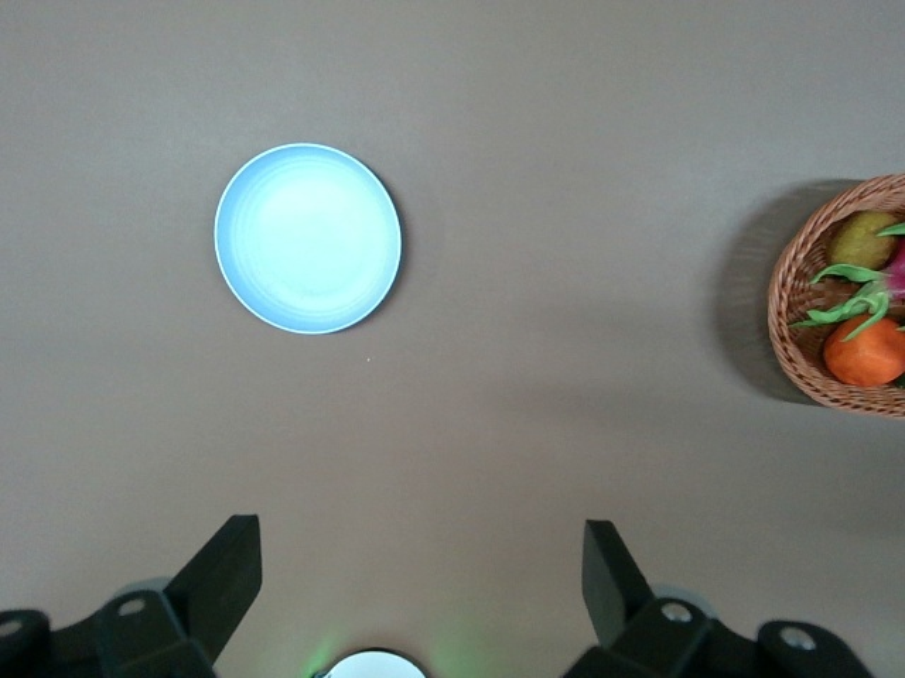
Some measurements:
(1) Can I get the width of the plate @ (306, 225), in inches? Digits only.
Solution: 7.8
